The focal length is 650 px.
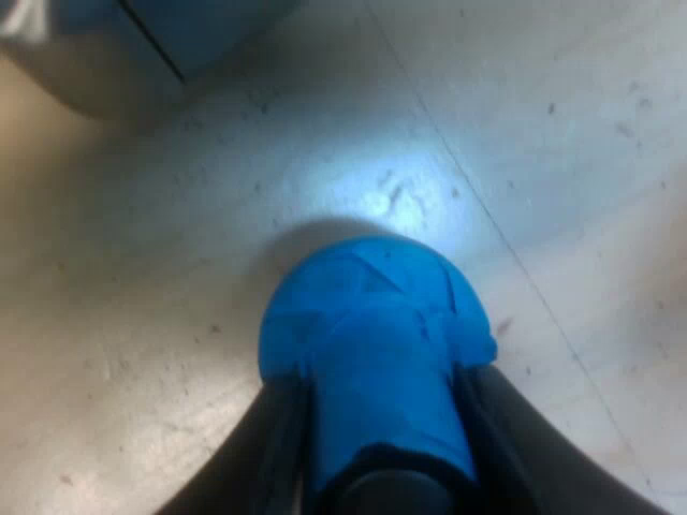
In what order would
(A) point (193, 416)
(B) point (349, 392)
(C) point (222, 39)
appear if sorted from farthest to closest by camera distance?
1. (A) point (193, 416)
2. (C) point (222, 39)
3. (B) point (349, 392)

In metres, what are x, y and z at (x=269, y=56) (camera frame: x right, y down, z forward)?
(-0.019, -0.050, 0.149)

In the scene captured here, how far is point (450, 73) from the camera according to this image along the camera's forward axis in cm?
15.6

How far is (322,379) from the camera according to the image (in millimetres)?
104

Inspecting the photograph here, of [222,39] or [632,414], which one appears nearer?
[222,39]

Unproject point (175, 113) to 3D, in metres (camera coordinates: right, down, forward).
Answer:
(-0.040, -0.036, 0.148)

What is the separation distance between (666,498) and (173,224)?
0.508 feet

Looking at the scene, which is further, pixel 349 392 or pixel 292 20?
pixel 292 20

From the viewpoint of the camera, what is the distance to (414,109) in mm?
156

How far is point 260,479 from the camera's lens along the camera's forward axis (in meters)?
0.081

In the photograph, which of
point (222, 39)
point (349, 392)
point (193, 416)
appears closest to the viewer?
point (349, 392)

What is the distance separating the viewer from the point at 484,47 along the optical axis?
156 mm

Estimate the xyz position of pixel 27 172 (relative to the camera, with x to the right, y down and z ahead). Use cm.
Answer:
(-7.2, -2.3, 14.5)

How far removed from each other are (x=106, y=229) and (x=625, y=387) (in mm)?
140

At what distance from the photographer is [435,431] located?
8.7cm

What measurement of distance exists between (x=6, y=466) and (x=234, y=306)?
0.215 ft

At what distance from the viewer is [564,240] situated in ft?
0.552

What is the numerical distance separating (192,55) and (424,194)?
6.2 cm

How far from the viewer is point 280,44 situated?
0.488 ft

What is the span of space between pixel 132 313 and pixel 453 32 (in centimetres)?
10.1

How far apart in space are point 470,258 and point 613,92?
2.13 inches

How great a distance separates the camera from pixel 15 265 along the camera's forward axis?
14.8cm

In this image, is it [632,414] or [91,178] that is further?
[632,414]
